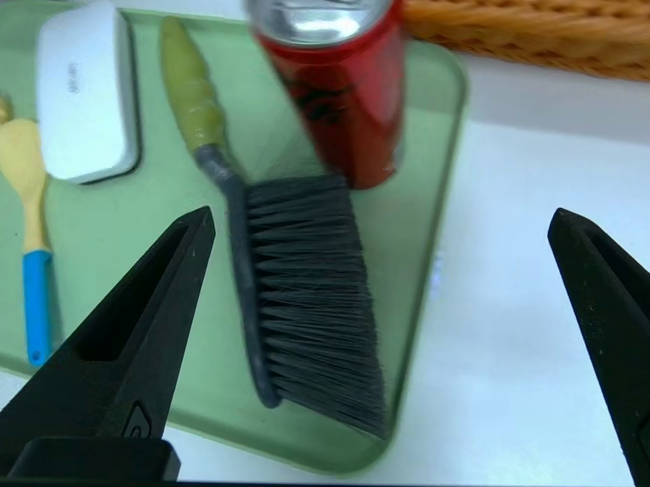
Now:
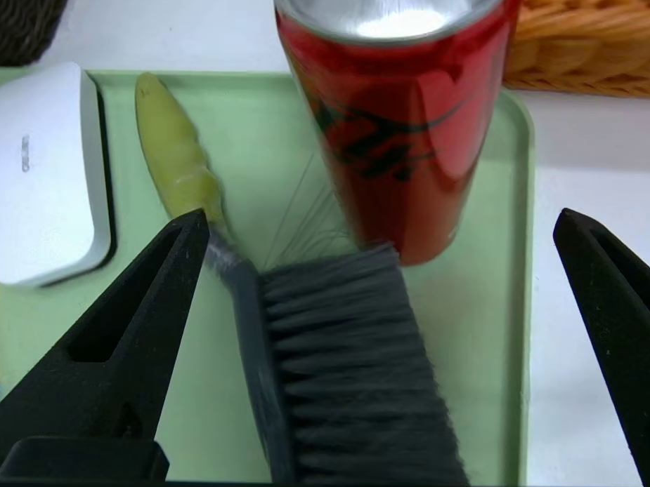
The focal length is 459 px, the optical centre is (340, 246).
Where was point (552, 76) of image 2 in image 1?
[492, 47]
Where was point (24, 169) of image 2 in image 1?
[72, 90]
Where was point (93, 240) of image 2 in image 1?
[124, 152]
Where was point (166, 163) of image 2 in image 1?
[182, 95]
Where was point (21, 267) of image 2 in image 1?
[70, 167]
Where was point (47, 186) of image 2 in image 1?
[90, 105]
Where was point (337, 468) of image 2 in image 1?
[284, 314]
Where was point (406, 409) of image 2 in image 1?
[333, 281]
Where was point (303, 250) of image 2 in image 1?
[283, 171]
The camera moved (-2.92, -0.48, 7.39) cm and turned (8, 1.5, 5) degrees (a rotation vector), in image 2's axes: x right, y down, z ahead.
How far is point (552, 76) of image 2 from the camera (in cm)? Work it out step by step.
Same point in image 1: (492, 47)
Lens distortion: small
Without the rotation = (492, 47) rotated by (-8, -1.5, -5) degrees = (457, 109)
Parallax in x = 457 - 552 = -95 px
Pixels from centre = 457 - 340 = 117 px
Depth = (focal length × move right - pixels from centre × move ahead) / parallax = (459 × (-2.92) - 117 × 7.39) / (-95) = (-1340.28 - 864.63) / (-95) = -2204.91 / (-95) = 23.2 cm
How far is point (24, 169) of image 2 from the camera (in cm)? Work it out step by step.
Same point in image 1: (72, 90)
Lens distortion: small
Without the rotation = (72, 90) rotated by (-8, -1.5, -5) degrees = (55, 180)
Parallax in x = 55 - 24 = 31 px
Pixels from centre = 55 - 340 = -285 px
Depth = (focal length × move right - pixels from centre × move ahead) / parallax = (459 × (-2.92) - (-285) × 7.39) / 31 = (-1340.28 - (-2106.15)) / 31 = 765.87 / 31 = 24.7 cm
